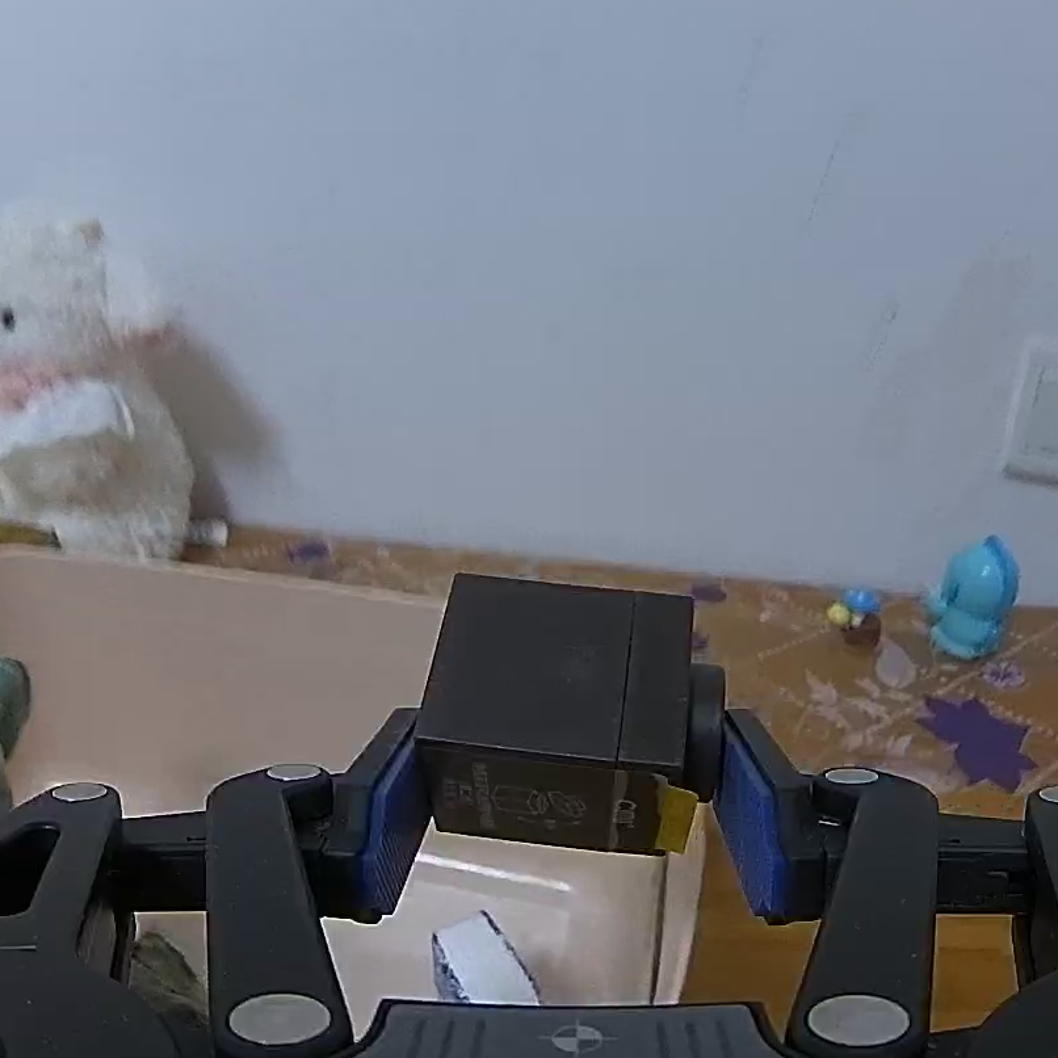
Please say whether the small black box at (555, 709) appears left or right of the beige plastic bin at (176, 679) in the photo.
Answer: right
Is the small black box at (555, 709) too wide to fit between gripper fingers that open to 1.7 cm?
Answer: yes
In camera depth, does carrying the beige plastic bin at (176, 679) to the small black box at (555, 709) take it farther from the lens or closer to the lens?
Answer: closer
